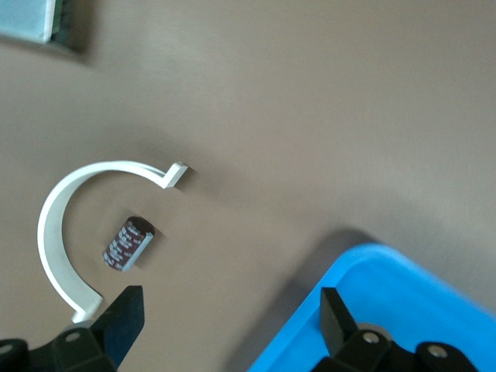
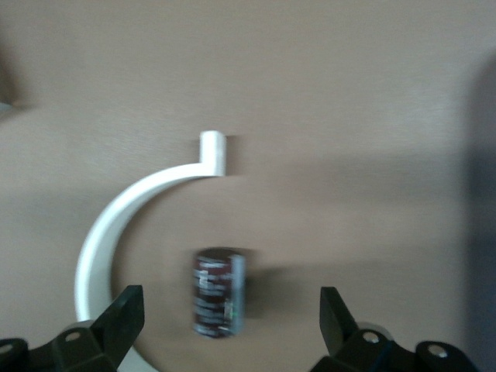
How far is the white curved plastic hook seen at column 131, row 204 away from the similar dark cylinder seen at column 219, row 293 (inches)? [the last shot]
2.9
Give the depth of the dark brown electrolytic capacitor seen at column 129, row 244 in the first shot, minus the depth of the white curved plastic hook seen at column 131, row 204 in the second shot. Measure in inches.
3.9
